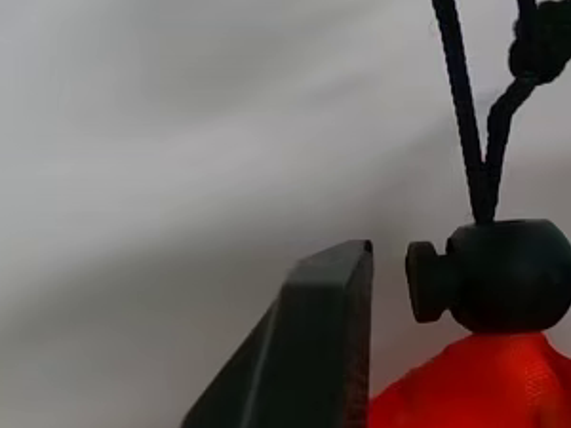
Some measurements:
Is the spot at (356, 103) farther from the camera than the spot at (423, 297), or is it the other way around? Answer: The spot at (356, 103).
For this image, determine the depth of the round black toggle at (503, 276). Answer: Approximately 99 mm.
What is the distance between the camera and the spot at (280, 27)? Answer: Approximately 177 mm.
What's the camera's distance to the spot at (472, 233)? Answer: Approximately 105 mm.
